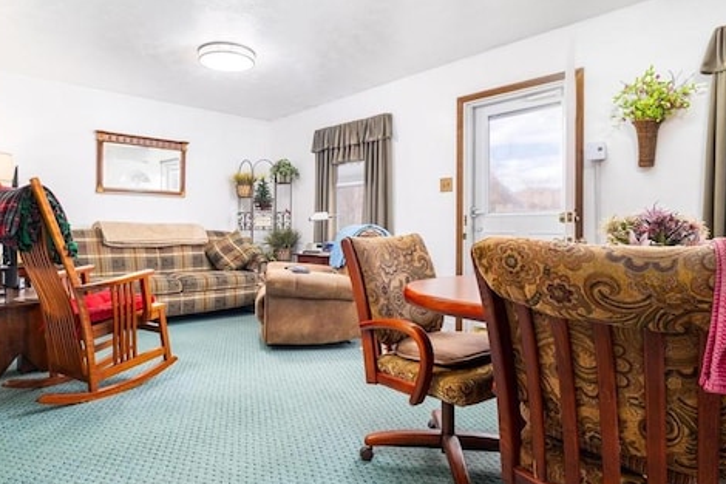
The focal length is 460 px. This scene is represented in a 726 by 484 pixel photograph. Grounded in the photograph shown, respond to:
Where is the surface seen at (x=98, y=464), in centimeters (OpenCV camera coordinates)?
(-98, 82, 164)

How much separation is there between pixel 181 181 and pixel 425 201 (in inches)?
113

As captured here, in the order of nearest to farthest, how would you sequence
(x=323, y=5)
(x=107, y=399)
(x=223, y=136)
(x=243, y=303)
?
1. (x=107, y=399)
2. (x=323, y=5)
3. (x=243, y=303)
4. (x=223, y=136)

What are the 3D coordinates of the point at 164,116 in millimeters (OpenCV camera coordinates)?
(-2321, -1463, 5104)

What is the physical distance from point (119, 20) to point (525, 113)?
317 cm

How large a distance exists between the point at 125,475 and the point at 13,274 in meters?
1.86

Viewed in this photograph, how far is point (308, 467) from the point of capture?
171 cm

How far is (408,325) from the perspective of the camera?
151cm

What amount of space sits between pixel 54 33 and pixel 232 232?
269cm

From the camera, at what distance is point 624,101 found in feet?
10.1

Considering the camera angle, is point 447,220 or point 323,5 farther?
point 447,220

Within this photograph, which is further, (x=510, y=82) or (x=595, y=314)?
(x=510, y=82)

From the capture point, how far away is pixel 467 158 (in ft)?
13.3

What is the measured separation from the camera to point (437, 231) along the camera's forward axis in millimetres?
4278

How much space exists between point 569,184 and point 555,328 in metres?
0.91

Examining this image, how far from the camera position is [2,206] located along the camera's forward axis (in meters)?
2.07

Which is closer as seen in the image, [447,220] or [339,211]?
[447,220]

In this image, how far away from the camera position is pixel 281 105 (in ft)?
17.7

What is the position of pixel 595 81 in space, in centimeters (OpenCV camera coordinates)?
(162, -114, 331)

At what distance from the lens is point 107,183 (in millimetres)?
4687

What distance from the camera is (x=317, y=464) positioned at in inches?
68.3

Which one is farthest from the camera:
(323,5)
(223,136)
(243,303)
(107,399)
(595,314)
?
(223,136)

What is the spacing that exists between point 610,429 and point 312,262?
416 centimetres
